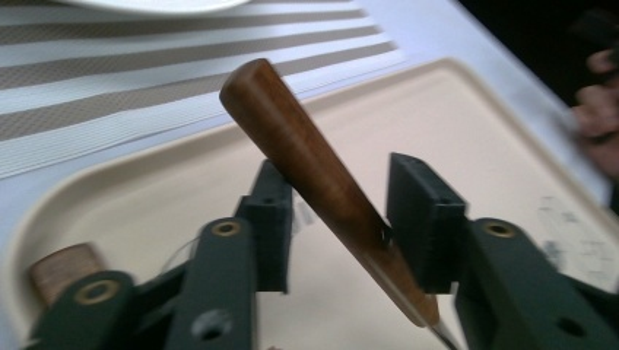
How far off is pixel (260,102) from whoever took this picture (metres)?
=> about 0.076m
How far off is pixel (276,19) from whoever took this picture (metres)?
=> about 0.236m
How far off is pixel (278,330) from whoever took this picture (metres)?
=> about 0.120m
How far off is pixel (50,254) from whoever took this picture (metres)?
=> about 0.091m
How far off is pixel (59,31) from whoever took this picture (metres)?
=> about 0.144m
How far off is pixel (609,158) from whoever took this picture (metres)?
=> about 0.373m
